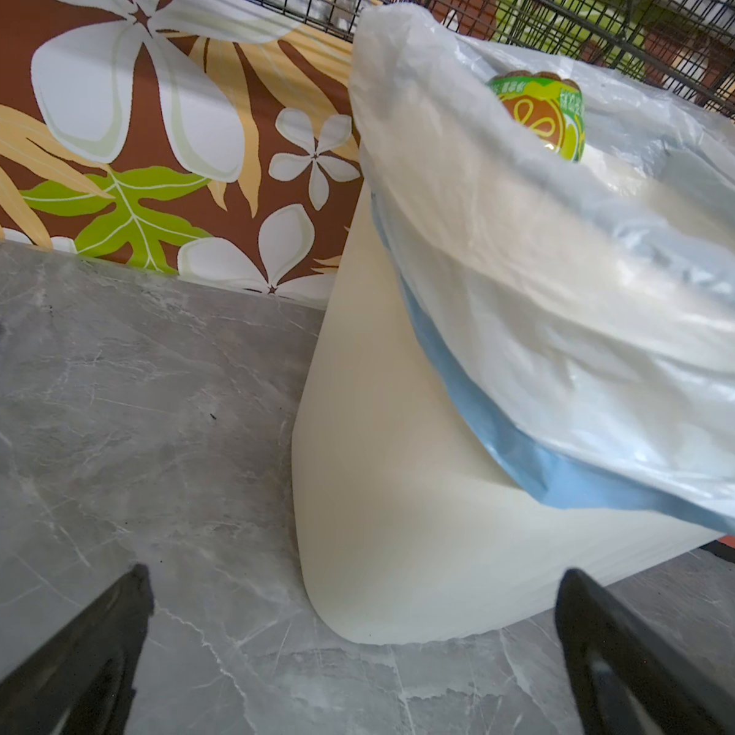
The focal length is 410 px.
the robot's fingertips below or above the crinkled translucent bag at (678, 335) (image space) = below
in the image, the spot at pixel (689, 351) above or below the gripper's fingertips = above
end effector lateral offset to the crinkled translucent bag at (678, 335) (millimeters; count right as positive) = 57
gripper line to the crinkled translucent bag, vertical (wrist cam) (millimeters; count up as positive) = 60
